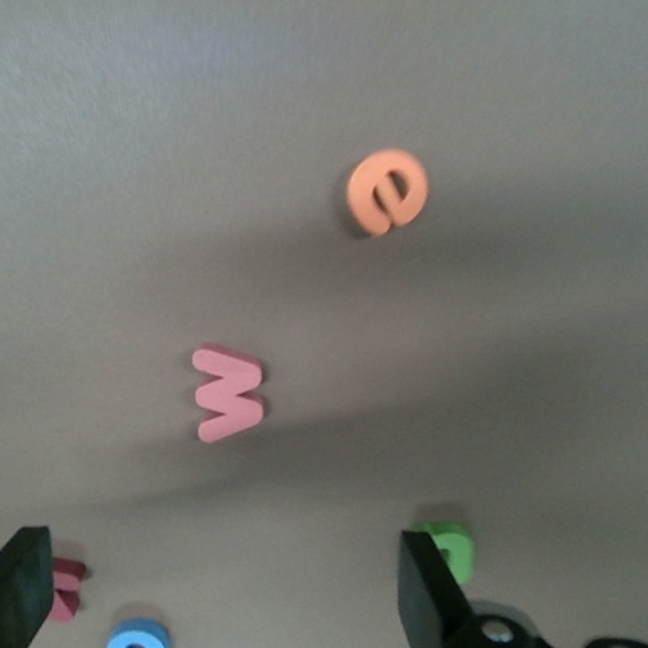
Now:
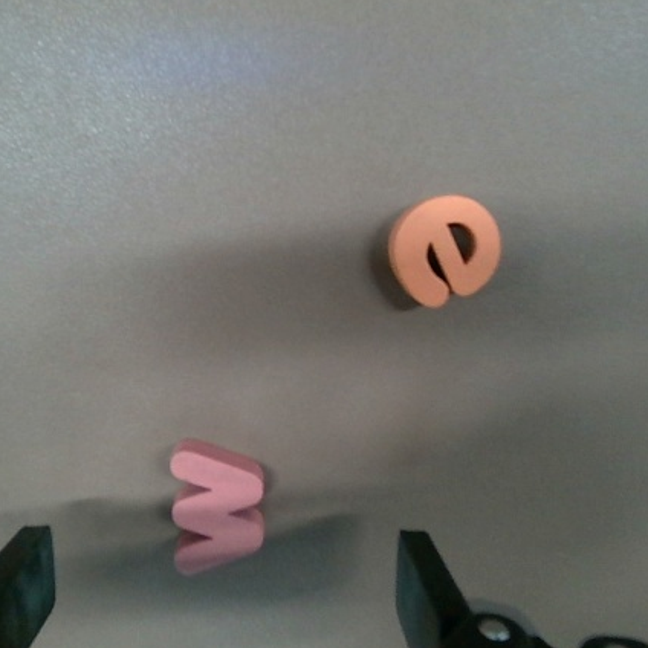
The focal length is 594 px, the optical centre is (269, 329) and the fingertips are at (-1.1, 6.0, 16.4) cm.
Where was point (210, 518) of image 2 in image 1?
[223, 399]
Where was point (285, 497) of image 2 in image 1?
[280, 385]
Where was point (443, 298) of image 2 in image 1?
[386, 228]
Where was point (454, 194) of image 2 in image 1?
[391, 148]
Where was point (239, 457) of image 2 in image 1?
[243, 354]
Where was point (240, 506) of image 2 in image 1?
[245, 389]
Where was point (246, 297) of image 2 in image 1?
[243, 234]
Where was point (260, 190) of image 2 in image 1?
[250, 153]
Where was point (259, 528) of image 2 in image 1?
[260, 406]
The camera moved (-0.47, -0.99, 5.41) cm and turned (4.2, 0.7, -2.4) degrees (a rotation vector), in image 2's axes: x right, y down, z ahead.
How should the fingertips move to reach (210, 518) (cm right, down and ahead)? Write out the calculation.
Same point in image 1: (223, 399)
Lens distortion: small
With the camera's turn undone = (223, 399) rotated by (-4.2, -0.7, 2.4) degrees = (211, 442)
Disparity in y = 442 − 518 = -76 px
Pixels from centre = 442 − 329 = 113 px
Depth = (focal length × move down − pixels from centre × move ahead) / disparity = (594 × (-0.99) − 113 × 5.41) / (-76) = (-588.06 − 611.33) / (-76) = -1199.39 / (-76) = 15.8 cm
Right of the camera = (x − centre x) × depth / focal length = (210 − 269) × 15.8 / 594 = -1.6 cm
Down from the camera = (y − centre y) × depth / focal length = (518 − 329) × 15.8 / 594 = 5.0 cm
Offset = (right, down, depth) − fingertips = (-1.6, 5.0, 15.8) − (-1.1, 6.0, 16.4) = (-0.5, -1.0, -0.6) cm
Between the fingers? yes
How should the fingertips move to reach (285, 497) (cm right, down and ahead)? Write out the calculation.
Same point in image 1: (280, 385)
Lens distortion: small
With the camera's turn undone = (280, 385) rotated by (-4.2, -0.7, 2.4) degrees = (270, 430)
Disparity in y = 430 − 497 = -67 px
Pixels from centre = 430 − 329 = 101 px
Depth = (focal length × move down − pixels from centre × move ahead) / disparity = (594 × (-0.99) − 101 × 5.41) / (-67) = (-588.06 − 546.41) / (-67) = -1134.47 / (-67) = 16.9 cm
Right of the camera = (x − centre x) × depth / focal length = (285 − 269) × 16.9 / 594 = 0.5 cm
Down from the camera = (y − centre y) × depth / focal length = (497 − 329) × 16.9 / 594 = 4.8 cm
Offset = (right, down, depth) − fingertips = (0.5, 4.8, 16.9) − (-1.1, 6.0, 16.4) = (1.6, -1.2, 0.5) cm
Between the fingers? maybe
